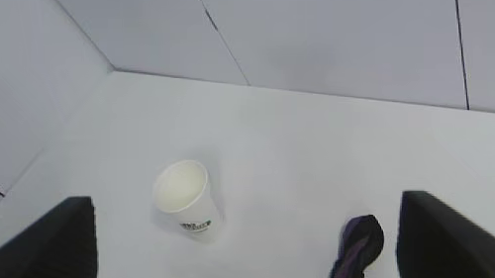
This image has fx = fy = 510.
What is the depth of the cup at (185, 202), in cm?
74.0
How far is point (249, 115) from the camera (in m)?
0.893
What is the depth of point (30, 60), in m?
1.017
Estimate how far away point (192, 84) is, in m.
1.007
